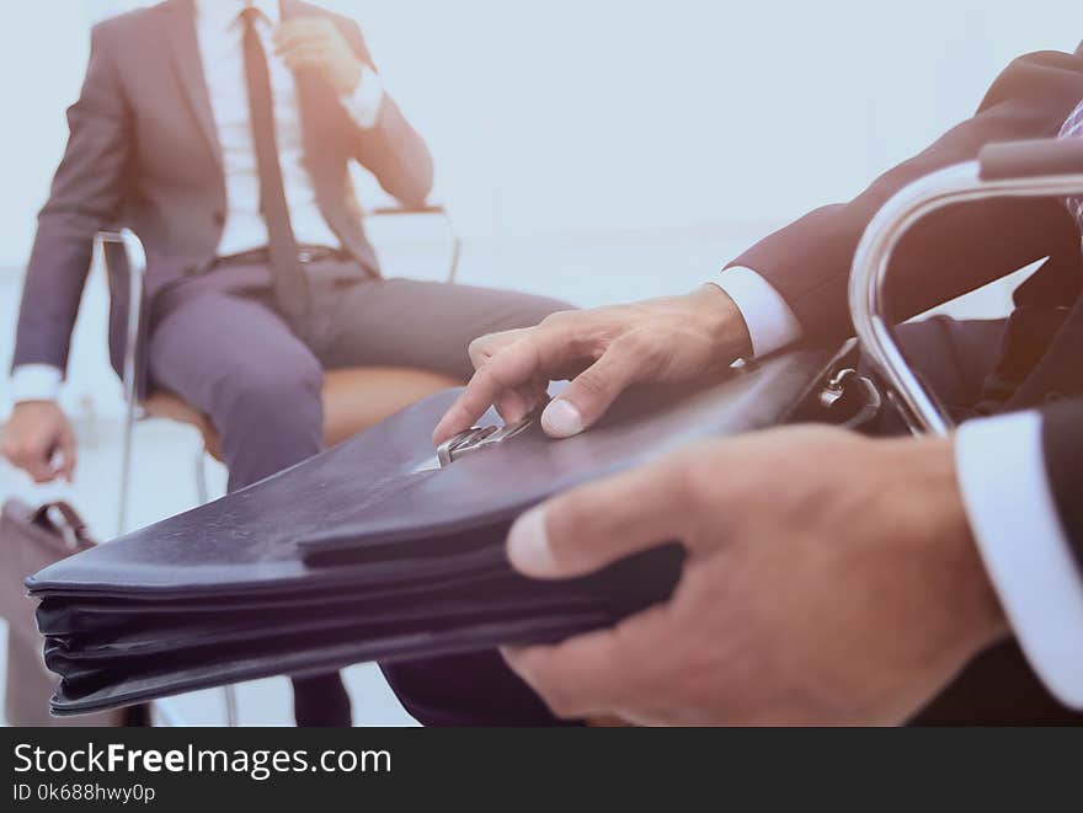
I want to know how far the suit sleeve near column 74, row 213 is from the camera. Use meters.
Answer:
about 1.981 m
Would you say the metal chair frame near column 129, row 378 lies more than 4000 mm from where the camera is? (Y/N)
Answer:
N
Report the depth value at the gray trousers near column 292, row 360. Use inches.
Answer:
about 67.1 in
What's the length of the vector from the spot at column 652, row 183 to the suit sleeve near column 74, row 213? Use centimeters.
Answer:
about 95.8 cm
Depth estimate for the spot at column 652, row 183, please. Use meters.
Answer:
about 2.263 m
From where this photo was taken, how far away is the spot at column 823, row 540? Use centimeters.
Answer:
about 73.4 cm
